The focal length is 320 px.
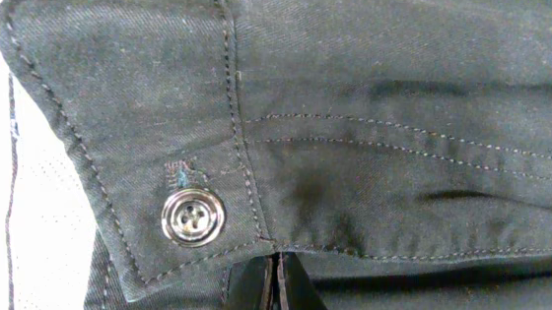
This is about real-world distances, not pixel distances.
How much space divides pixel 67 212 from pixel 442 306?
0.133m

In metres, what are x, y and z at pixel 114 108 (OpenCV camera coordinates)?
(-0.045, -0.013, 0.090)

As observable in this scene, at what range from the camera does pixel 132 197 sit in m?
0.090

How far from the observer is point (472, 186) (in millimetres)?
120

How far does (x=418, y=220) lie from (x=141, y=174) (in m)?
0.093

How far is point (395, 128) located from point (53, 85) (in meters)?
0.107

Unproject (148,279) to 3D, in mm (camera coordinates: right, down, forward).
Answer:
(-35, 35, 88)

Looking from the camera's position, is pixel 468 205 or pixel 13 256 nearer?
pixel 13 256

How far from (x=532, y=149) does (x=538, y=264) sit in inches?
1.98

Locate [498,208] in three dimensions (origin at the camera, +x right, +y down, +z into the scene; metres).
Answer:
(0.085, 0.020, 0.121)

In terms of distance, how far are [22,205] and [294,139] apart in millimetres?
82

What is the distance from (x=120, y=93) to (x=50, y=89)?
0.056 feet

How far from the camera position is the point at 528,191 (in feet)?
0.406

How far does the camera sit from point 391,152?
0.115 m

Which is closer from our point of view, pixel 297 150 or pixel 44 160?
pixel 44 160

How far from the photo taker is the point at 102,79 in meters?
0.087

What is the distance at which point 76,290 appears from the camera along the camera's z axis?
0.293 ft

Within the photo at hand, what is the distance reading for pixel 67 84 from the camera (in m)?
0.085

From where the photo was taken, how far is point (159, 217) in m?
0.090

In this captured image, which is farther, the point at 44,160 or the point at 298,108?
the point at 298,108

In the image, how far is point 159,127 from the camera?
0.095 m
